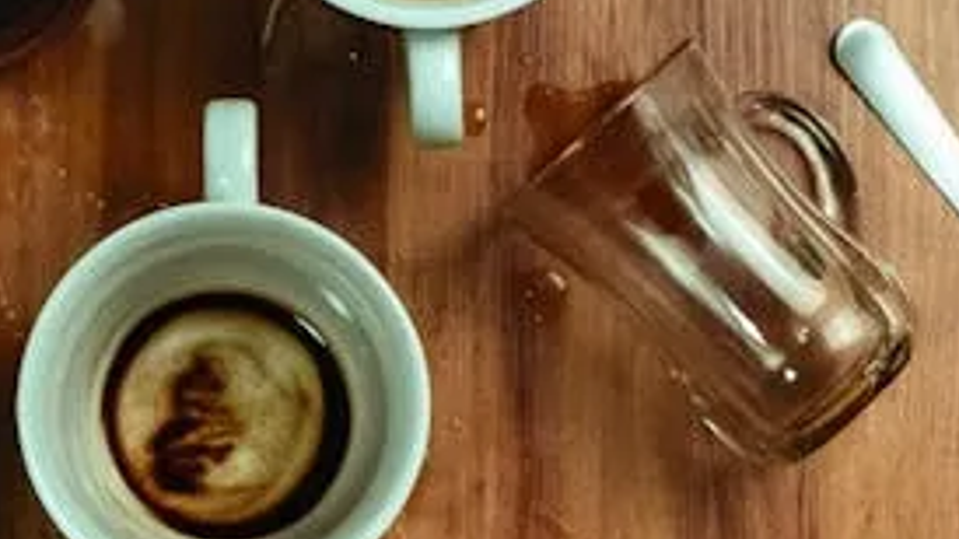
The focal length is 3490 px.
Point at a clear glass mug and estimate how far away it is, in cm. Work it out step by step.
Location: (729, 257)
Endpoints: (610, 110), (855, 414)
Size in the image = √((855 - 610)² + (414 - 110)²) = 390 px
True size ≈ 8.7 cm
Distance from the camera = focal length · true size / size in the image = 3490 · 8.7 / 390 = 77.9 cm
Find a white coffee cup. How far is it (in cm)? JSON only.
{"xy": [197, 271], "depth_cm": 76.0}
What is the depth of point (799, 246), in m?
0.77
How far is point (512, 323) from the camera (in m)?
0.78
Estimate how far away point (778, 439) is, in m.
0.77
